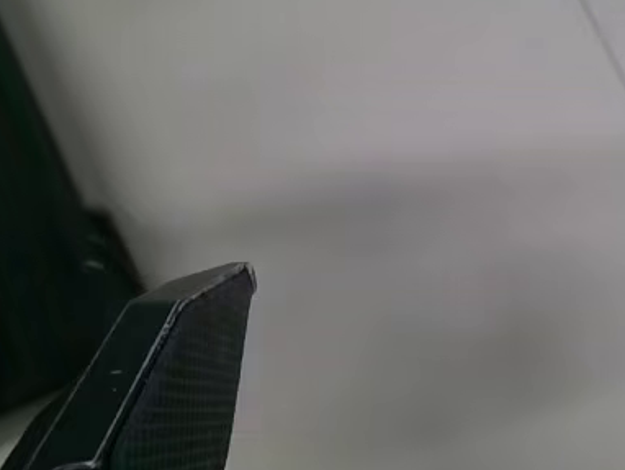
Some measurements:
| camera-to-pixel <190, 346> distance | 3.0in |
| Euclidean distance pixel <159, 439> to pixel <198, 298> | 0.7in |
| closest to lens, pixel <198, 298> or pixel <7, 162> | pixel <198, 298> |
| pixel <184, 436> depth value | 2.9in |
